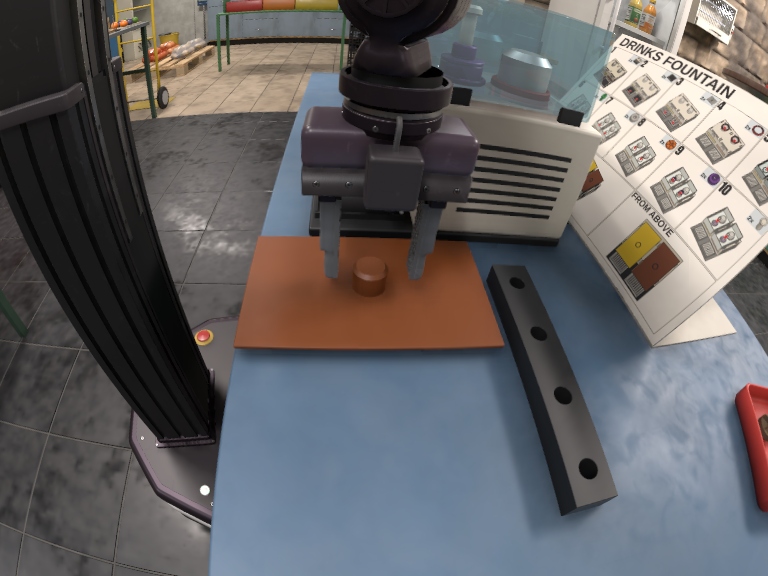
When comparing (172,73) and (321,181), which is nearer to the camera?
(321,181)

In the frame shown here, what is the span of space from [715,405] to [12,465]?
1.578 metres

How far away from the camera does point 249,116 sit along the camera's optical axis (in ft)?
8.395

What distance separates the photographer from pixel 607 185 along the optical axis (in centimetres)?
43.4

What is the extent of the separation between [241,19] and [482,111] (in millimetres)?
6222

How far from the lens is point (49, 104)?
0.725 feet

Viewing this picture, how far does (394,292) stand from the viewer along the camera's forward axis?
333 mm

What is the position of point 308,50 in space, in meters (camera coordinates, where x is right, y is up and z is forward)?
(-1.042, 3.279, 4.607)

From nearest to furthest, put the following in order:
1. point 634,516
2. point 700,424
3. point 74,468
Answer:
point 634,516
point 700,424
point 74,468

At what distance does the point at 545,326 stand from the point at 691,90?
38.9cm

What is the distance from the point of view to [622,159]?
1.387 ft

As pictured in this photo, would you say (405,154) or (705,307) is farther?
(705,307)

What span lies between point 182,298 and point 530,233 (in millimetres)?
1238

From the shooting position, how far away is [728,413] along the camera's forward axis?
274 millimetres

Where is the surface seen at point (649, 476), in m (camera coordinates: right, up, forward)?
(0.210, -0.149, 0.232)

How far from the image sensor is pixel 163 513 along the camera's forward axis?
75.4 centimetres

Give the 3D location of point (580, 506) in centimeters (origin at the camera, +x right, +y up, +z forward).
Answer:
(12.5, -13.9, 19.8)

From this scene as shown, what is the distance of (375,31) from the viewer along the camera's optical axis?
17.1 cm

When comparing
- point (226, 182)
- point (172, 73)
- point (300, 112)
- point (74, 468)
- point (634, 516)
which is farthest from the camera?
point (172, 73)

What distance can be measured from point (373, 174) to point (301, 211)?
0.233 m

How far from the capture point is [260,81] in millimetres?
3293

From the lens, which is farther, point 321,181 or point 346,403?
point 346,403

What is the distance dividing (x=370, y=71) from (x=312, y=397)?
21.4 centimetres
